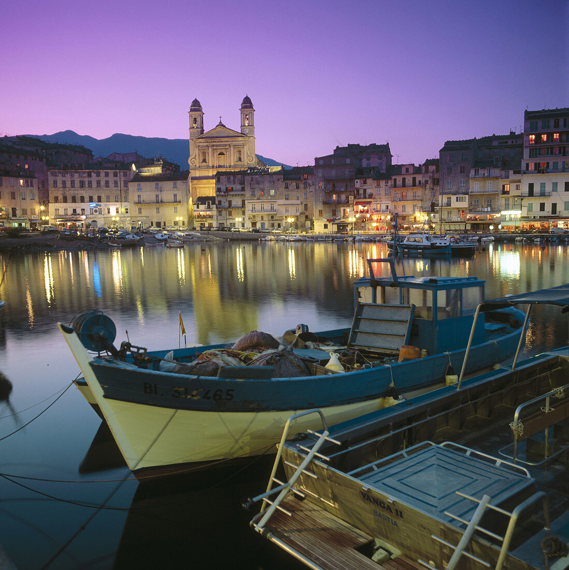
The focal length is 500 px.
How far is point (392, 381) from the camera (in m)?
8.266
